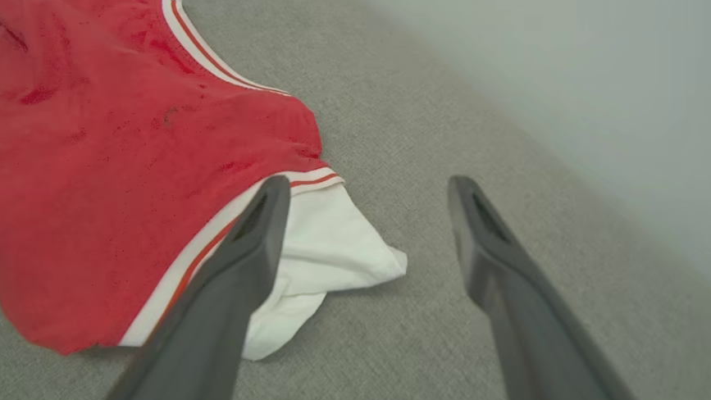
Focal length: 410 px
Going straight from the surface at (278, 316) to the garment near (88, 153) covers 12.7 centimetres.
The difference in camera distance, the surface at (277, 51) minus the garment near (88, 153), is 13.9 centimetres.
The surface at (119, 103) appears at a camera distance of 21.7 centimetres.
Along the camera's viewing axis, the surface at (82, 91) is 21.8 centimetres out.
From the viewpoint, the surface at (417, 136) is farther than the surface at (468, 329) by approximately 8.0 centimetres.
